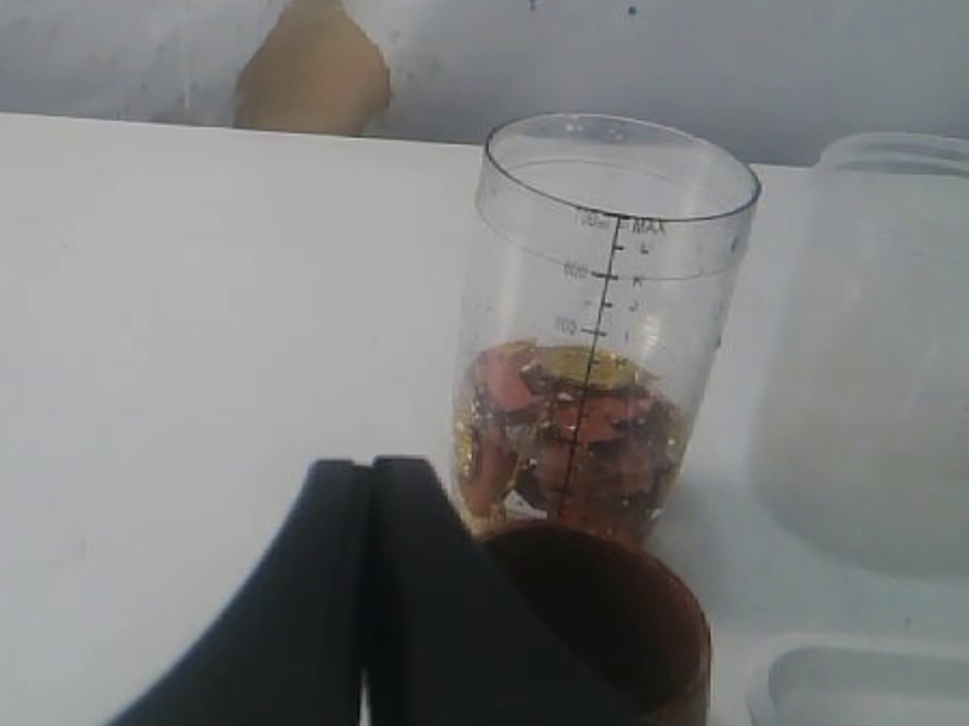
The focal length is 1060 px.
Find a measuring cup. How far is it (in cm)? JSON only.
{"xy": [604, 326], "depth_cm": 31.3}
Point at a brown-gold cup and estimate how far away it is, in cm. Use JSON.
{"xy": [625, 617], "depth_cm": 28.9}
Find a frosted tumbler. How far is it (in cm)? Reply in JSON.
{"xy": [927, 347], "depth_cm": 35.7}
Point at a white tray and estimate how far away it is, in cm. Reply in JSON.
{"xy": [894, 714], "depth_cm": 33.7}
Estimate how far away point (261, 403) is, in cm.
46.0
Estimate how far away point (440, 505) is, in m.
0.101
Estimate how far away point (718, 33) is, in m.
0.751
